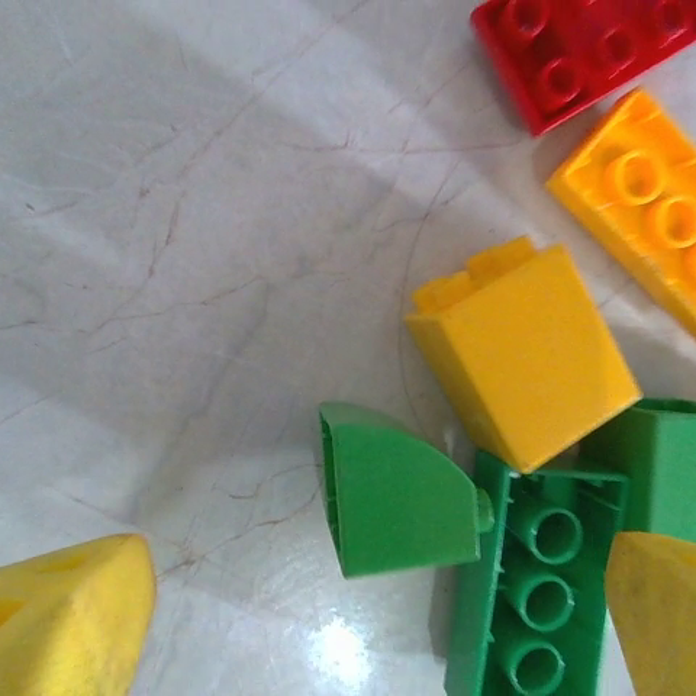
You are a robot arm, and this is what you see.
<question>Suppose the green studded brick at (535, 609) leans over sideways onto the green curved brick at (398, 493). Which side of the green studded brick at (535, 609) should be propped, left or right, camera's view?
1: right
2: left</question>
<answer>2</answer>
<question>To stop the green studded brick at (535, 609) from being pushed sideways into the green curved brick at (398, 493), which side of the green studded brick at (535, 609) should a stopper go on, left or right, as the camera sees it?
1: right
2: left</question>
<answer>2</answer>
